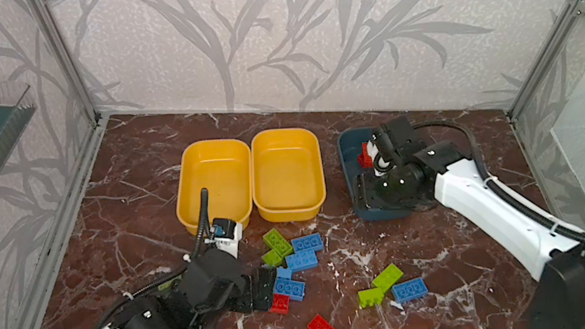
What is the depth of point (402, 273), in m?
0.921
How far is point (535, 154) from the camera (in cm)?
119.2
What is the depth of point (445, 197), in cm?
61.0
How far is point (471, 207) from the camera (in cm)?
57.5
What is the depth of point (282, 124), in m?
1.214
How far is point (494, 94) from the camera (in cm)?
123.3
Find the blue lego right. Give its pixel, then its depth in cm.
(409, 290), 89.4 cm
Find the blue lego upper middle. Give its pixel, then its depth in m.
(300, 259), 0.939 m
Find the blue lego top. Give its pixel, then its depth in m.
(308, 242), 0.956 m
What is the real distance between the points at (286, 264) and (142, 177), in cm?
43.5
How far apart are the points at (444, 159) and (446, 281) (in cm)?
41.7
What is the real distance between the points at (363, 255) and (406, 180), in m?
0.364
